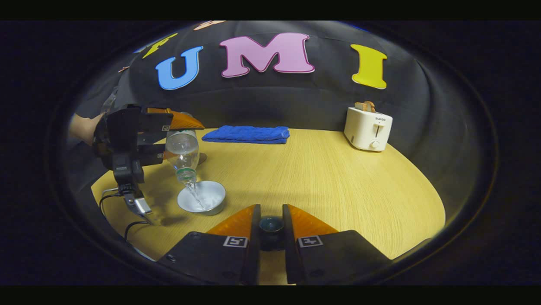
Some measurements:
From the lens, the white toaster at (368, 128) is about 40cm away.
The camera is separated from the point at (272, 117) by 67cm.
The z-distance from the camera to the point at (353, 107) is 55cm.
